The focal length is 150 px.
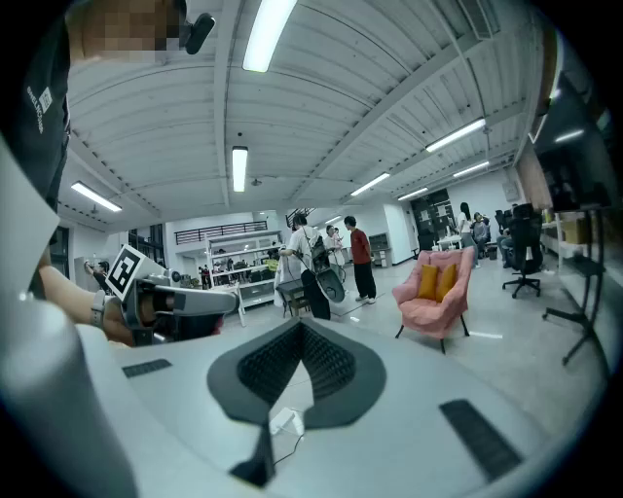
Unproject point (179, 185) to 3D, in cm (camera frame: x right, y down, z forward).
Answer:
(-238.1, -118.2, 218.5)

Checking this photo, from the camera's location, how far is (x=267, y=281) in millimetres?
3404

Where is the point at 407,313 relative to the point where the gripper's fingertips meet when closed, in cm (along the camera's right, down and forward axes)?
(93.1, 54.6, 98.4)

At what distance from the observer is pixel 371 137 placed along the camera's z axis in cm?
219.2

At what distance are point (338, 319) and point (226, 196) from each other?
332.1cm

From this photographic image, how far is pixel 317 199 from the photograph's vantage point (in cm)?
474.8

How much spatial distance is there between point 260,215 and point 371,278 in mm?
3619

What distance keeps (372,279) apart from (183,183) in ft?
13.100

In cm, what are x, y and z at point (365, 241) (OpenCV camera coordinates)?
(109.6, -9.4, 250.6)

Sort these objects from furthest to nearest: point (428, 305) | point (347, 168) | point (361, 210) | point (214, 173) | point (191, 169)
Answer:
point (361, 210) > point (347, 168) > point (214, 173) > point (191, 169) > point (428, 305)

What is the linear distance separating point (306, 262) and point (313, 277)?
213 mm

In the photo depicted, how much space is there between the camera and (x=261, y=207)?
401.4cm

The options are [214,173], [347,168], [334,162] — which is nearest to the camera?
[214,173]

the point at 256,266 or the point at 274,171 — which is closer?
the point at 274,171

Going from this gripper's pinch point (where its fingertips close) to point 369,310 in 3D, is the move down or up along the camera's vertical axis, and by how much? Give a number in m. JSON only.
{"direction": "down", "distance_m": 0.983}

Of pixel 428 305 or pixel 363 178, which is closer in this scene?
pixel 428 305

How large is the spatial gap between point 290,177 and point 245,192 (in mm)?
1162

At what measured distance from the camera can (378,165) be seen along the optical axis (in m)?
3.254

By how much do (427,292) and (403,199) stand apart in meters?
5.618

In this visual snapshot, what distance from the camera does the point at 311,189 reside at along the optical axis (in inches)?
155.61

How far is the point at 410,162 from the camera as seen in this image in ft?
9.775

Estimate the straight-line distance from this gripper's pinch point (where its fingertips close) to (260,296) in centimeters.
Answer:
387.6

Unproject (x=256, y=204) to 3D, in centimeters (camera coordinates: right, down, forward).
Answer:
(-135.1, -119.9, 396.9)

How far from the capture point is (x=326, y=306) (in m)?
1.761

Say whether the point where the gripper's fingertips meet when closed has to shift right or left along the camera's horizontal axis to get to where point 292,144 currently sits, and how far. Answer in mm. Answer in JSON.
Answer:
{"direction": "left", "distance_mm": 186}

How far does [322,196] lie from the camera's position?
4676 mm
